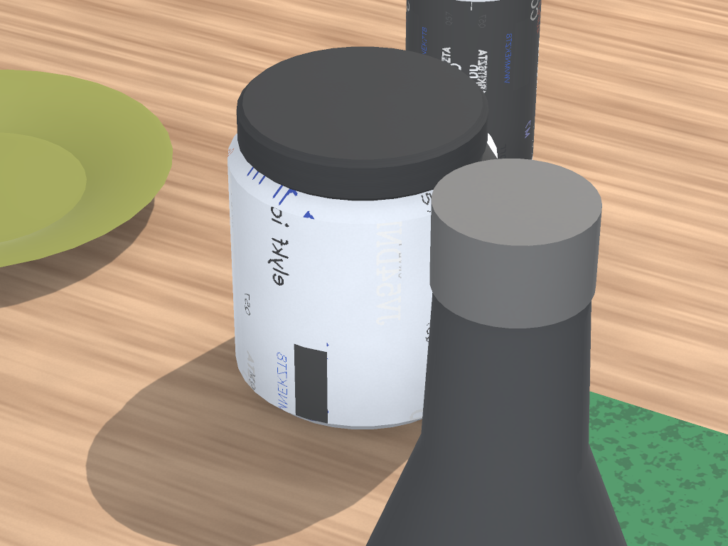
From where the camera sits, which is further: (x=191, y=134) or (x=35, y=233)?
(x=191, y=134)

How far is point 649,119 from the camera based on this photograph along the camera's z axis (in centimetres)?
85.6

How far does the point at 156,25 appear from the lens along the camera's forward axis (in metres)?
0.933

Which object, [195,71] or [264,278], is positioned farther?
[195,71]

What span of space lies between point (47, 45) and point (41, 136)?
96 millimetres

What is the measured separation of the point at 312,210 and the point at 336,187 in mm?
12

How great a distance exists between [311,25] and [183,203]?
0.561ft

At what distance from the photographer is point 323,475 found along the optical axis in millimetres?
650

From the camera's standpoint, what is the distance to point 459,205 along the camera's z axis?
346 mm

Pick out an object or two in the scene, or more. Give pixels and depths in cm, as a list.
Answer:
- jar (343,227): 62.1 cm

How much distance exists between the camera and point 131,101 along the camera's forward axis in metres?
0.837

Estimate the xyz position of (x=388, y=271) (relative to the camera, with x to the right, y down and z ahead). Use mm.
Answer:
(8, -1, 630)

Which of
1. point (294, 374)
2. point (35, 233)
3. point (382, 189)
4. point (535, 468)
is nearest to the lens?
point (535, 468)

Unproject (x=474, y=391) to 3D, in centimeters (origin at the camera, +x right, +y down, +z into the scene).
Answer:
(2.0, 2.1, 35.4)

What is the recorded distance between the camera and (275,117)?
0.636 metres

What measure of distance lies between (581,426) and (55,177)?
475 mm

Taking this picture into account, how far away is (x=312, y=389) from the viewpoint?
659 mm

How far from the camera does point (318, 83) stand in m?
0.656
